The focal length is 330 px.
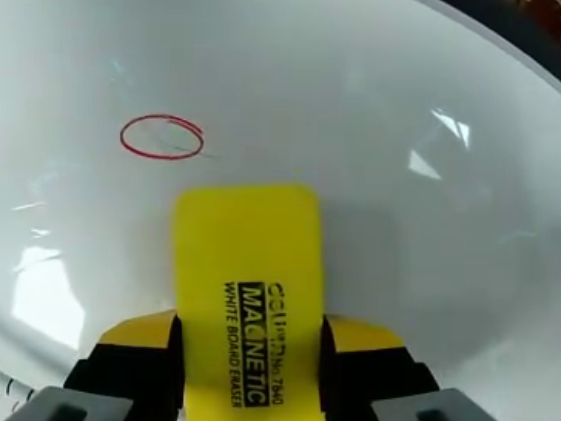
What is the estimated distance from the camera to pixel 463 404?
0.054 meters

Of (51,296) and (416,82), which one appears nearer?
(51,296)

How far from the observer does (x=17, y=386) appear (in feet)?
0.339

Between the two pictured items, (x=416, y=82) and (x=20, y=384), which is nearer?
(x=20, y=384)

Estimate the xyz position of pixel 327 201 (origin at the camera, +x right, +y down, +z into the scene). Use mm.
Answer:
(20, -4, 141)

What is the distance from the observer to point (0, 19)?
124 millimetres

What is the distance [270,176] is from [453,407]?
11.1cm

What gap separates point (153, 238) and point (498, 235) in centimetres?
17.8

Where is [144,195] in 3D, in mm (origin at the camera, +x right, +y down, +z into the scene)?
(-57, -6, 128)

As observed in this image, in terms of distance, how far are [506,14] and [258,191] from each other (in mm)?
280

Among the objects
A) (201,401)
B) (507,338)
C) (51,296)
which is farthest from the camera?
(507,338)

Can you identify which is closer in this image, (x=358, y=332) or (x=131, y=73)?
(x=358, y=332)

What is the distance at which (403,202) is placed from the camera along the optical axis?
0.481ft

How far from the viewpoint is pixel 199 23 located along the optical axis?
0.473 feet

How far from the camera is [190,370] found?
9.1cm

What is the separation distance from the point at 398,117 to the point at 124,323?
0.492ft

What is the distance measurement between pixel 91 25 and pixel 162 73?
2.31 inches

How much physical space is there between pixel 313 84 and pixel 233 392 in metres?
0.135

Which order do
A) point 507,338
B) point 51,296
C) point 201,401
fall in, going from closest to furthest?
point 201,401 < point 51,296 < point 507,338

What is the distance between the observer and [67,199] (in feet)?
0.400

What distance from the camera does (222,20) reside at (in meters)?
0.146

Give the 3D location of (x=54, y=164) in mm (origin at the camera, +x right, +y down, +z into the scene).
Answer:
(-104, -19, 123)

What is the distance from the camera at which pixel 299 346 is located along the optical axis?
0.314ft
